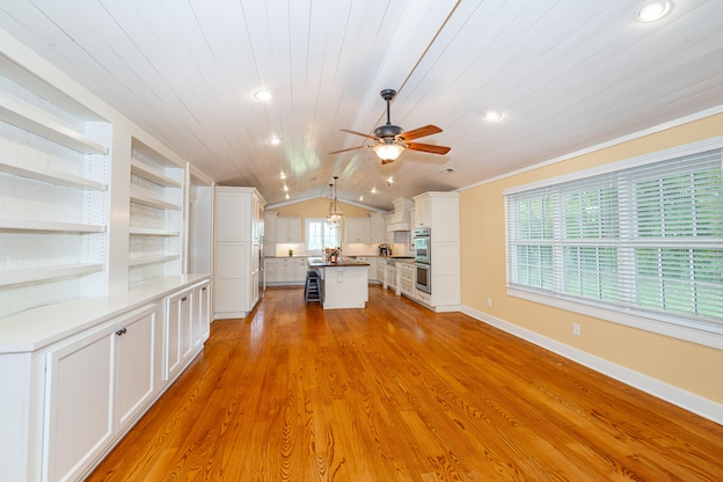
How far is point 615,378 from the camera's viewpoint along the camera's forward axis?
2.91 metres

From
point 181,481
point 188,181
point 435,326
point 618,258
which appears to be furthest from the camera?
point 435,326

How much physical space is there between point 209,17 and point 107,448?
8.21 feet

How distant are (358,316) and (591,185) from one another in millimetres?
3784

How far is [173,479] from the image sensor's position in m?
1.67

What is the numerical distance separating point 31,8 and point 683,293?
4521mm

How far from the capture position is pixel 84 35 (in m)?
1.63

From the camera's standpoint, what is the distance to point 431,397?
2552 mm

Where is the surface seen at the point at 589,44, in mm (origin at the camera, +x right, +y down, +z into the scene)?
(1398, -1204, 1886)

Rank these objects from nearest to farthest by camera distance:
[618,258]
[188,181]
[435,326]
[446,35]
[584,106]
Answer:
[446,35] → [584,106] → [618,258] → [188,181] → [435,326]

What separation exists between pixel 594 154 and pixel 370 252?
7.25 meters

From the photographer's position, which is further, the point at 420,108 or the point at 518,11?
the point at 420,108

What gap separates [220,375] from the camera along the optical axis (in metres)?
2.98

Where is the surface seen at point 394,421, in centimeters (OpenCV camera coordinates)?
(24, 131, 222)

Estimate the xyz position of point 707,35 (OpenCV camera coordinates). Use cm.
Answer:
(191, -113, 169)

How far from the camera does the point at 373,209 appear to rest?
10090 mm

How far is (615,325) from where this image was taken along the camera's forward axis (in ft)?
9.79

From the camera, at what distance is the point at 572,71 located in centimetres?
215

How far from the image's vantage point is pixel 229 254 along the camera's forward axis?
5208mm

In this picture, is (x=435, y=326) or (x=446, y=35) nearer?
(x=446, y=35)

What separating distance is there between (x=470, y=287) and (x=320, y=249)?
213 inches

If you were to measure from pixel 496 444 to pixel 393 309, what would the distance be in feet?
13.0

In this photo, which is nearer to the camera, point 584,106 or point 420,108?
point 584,106
